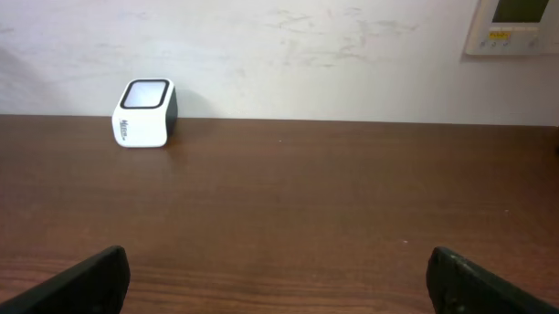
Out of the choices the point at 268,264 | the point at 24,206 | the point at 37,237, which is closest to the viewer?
the point at 268,264

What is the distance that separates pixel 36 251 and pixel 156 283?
14.8cm

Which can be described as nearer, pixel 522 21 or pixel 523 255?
pixel 523 255

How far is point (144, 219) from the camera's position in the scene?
356 millimetres

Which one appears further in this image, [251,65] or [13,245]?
[251,65]

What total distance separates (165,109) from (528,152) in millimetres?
630

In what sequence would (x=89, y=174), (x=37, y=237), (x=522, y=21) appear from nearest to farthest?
(x=37, y=237)
(x=89, y=174)
(x=522, y=21)

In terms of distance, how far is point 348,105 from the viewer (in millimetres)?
605

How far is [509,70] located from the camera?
21.83 inches

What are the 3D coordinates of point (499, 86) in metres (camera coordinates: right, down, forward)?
(0.423, -0.136, 0.571)

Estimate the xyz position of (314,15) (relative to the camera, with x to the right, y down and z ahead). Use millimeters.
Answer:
(62, -249, 519)

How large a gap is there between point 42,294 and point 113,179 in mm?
411

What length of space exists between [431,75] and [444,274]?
0.570 m

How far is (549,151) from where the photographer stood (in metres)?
0.522

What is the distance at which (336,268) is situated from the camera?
0.300m

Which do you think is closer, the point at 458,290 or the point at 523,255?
the point at 458,290

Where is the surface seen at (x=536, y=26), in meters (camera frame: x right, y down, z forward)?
(0.438, -0.222, 0.506)

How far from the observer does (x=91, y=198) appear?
389 millimetres

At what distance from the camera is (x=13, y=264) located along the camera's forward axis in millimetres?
294

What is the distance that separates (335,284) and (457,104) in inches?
19.24

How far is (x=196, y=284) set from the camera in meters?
0.280

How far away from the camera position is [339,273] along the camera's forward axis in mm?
294

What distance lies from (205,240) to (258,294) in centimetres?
9.1
